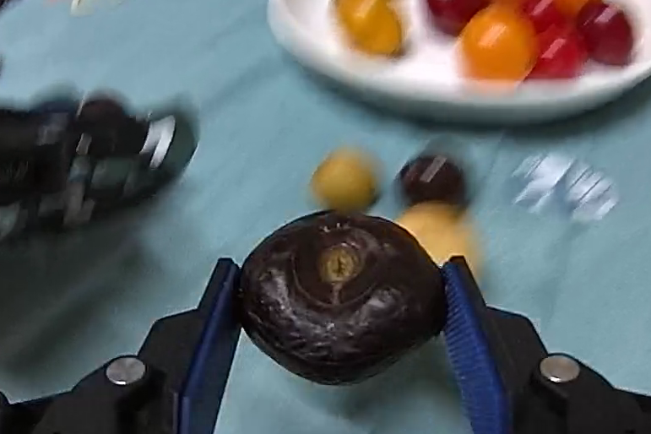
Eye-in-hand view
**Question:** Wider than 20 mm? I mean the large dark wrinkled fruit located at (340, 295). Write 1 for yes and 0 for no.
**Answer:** 1

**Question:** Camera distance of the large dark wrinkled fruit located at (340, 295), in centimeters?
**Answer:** 10.7 cm

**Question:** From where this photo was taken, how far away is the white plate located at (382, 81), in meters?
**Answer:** 0.232 m

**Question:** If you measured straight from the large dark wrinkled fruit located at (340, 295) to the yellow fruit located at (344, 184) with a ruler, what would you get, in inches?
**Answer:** 4.0 in

